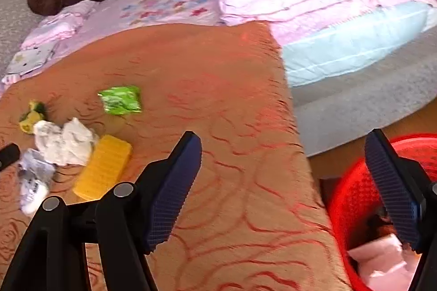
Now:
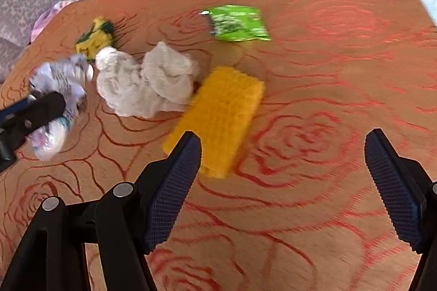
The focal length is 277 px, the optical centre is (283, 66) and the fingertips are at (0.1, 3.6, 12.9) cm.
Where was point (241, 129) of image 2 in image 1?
[114, 177]
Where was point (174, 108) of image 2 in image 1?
[80, 163]
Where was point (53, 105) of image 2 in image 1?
[13, 153]
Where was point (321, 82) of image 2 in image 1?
[170, 139]
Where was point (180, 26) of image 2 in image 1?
[88, 104]
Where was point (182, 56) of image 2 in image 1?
[86, 128]
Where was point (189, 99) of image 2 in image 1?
[88, 157]
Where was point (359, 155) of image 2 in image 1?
[186, 190]
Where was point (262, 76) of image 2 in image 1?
[133, 139]
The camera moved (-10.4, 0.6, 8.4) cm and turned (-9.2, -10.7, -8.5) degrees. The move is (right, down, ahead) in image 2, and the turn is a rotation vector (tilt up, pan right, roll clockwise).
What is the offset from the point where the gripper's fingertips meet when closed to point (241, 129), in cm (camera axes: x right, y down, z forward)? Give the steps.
In image 1: (114, 177)
Lens distortion: too large to triangulate
Depth ≈ 17.6 cm
Right of the camera = (x - centre x) × depth / focal length = (241 - 283) × 17.6 / 277 = -2.7 cm
Down from the camera = (y - centre y) × depth / focal length = (129 - 66) × 17.6 / 277 = 4.0 cm
Offset = (right, down, depth) - fingertips = (-2.7, 4.0, 17.6) - (0.1, 3.6, 12.9) = (-2.8, 0.4, 4.7) cm
Would the fingertips close on that exact spot? no
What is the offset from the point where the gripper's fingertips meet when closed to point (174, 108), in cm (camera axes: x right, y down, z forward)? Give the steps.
In image 1: (80, 163)
Lens distortion: too large to triangulate
Depth ≈ 19.6 cm
Right of the camera ≈ -8.2 cm
Down from the camera ≈ 3.2 cm
Offset = (right, down, depth) - fingertips = (-8.2, 3.2, 19.6) - (0.1, 3.6, 12.9) = (-8.3, -0.4, 6.7) cm
Would the fingertips close on that exact spot? no
